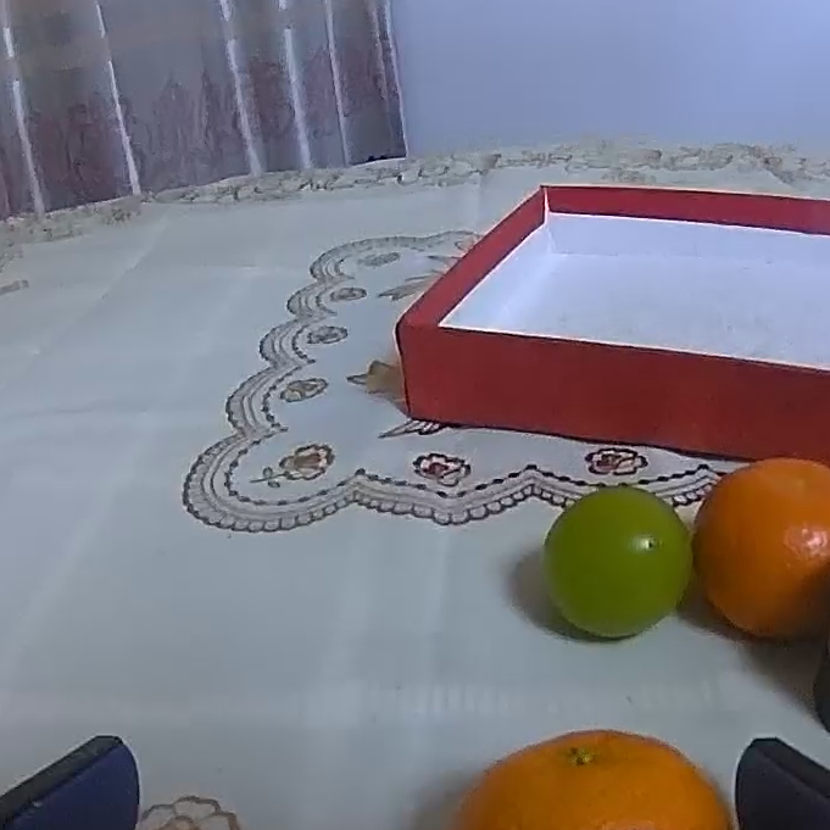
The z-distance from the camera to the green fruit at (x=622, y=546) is 7.6 in.
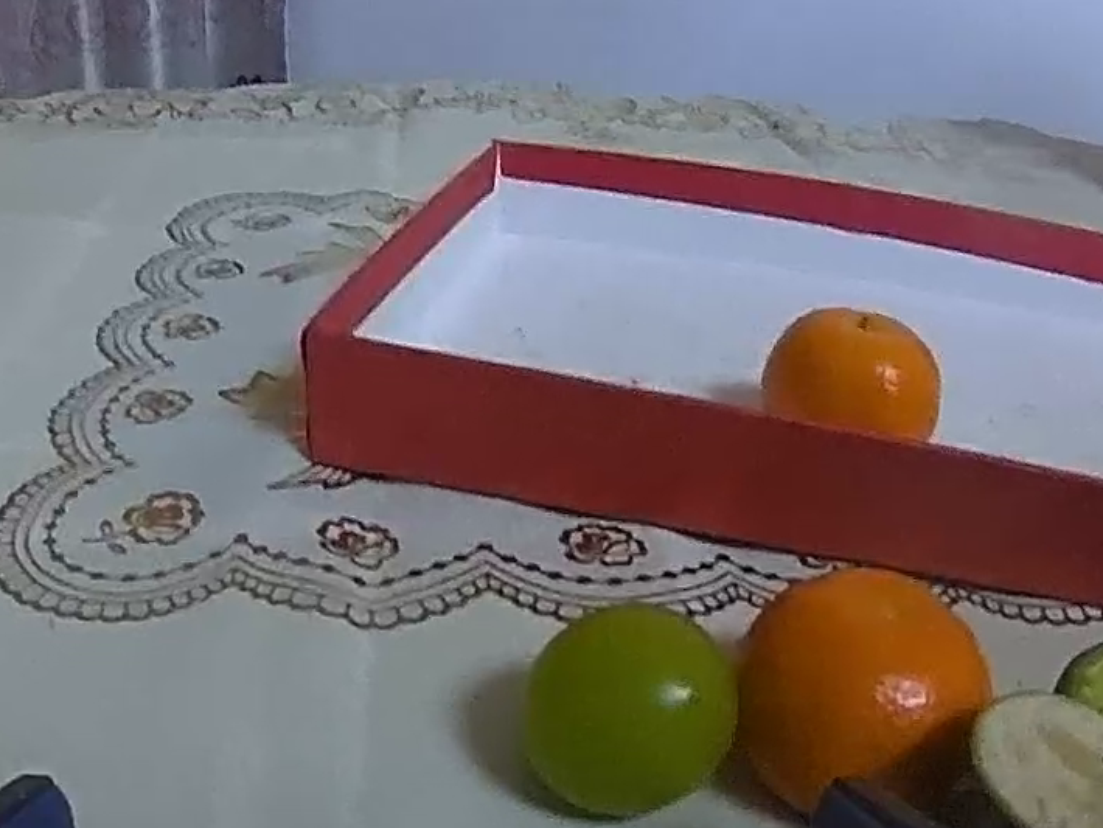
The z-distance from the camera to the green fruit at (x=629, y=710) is 6.6 in.
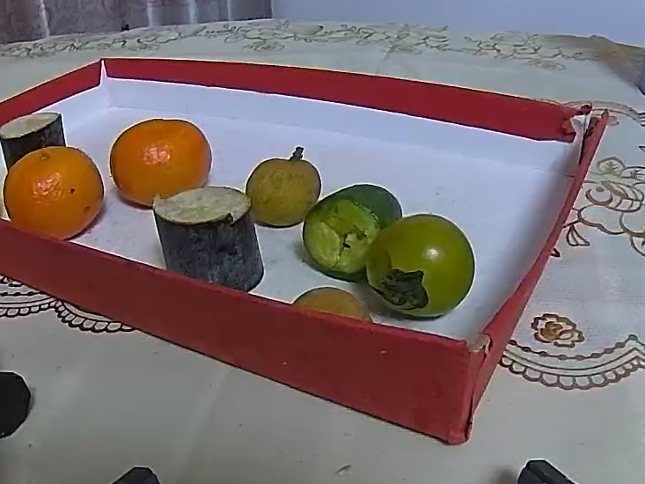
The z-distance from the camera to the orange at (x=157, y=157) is 10.6 in.
